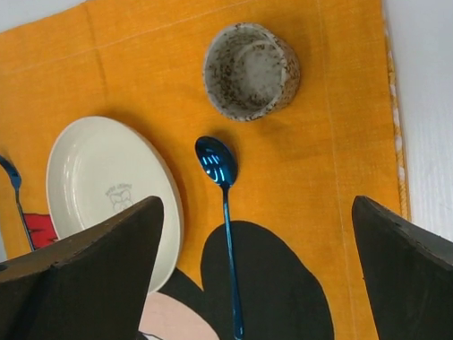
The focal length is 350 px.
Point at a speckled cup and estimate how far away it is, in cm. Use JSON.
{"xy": [251, 74], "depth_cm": 29.3}
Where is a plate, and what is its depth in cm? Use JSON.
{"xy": [103, 169], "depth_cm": 39.4}
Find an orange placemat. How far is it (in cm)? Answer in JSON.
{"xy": [119, 56], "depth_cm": 36.0}
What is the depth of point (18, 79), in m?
0.441
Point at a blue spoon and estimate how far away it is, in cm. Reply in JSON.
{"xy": [217, 160], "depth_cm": 30.3}
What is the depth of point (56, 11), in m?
0.392
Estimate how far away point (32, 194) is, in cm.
46.7
